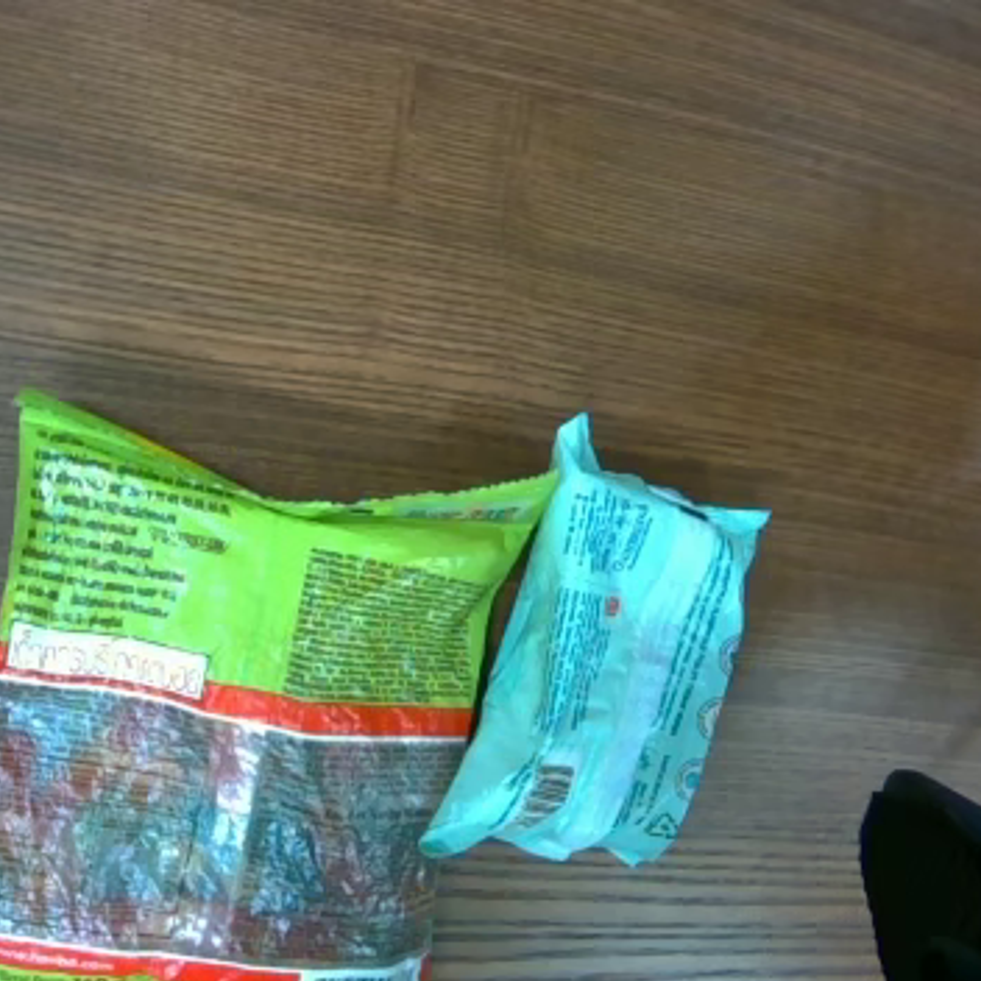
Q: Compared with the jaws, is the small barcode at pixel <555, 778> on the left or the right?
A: right
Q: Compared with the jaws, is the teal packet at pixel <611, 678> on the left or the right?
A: right
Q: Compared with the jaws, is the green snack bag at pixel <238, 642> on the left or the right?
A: left
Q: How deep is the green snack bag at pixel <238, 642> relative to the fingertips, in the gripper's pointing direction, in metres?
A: around 0.120 metres
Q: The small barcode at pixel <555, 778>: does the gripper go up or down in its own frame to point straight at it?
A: down
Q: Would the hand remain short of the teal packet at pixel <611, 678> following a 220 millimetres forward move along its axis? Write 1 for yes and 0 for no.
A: 0
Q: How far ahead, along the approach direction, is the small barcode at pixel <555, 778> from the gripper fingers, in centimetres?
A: around 11.7 centimetres
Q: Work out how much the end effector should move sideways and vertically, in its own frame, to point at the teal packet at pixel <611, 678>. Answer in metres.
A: right 0.054 metres; down 0.081 metres
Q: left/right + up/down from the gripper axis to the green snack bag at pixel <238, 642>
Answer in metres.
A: left 0.045 metres; down 0.060 metres
